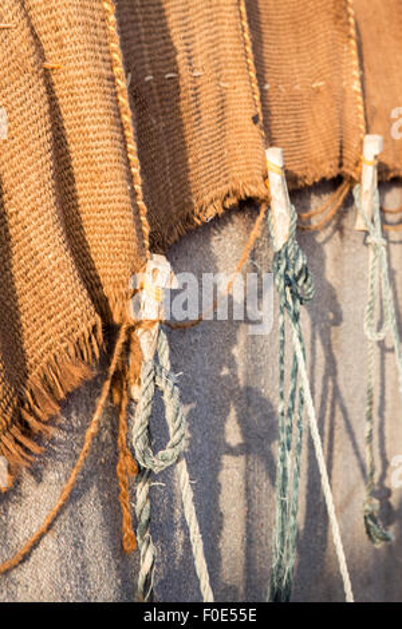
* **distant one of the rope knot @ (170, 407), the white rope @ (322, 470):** The white rope.
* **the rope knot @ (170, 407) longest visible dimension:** 0.12 m.
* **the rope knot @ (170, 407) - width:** 0.04 m.
